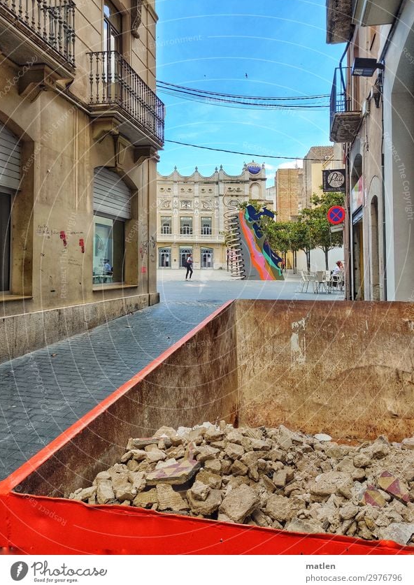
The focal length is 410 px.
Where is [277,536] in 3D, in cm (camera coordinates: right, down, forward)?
(30, 104, 173)

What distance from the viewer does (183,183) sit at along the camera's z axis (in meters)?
40.0

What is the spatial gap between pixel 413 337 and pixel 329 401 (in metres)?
1.41

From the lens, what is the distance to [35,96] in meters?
6.73

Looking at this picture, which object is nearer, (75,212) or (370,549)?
(370,549)

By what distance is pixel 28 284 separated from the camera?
6.97 metres

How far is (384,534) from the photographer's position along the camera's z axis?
2.44m

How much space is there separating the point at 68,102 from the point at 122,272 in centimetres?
489

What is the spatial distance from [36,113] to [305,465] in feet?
22.6

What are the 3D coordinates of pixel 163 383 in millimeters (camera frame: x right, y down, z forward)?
(-375, 792, 3529)

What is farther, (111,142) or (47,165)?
(111,142)

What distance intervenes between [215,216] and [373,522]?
47355 millimetres

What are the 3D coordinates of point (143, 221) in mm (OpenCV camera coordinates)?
(-1935, -2137, 12246)

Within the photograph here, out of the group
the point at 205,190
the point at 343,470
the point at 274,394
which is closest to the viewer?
the point at 343,470

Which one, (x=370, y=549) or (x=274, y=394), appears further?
(x=274, y=394)

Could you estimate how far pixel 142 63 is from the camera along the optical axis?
11824mm

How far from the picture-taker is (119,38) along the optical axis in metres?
10.6

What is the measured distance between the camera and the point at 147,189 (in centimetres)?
1253

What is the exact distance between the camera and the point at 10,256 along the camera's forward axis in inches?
275

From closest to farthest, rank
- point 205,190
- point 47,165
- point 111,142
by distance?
point 47,165 → point 111,142 → point 205,190

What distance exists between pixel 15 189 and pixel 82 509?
21.0ft

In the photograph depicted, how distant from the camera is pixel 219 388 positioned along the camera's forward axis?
208 inches

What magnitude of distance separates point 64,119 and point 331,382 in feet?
22.5
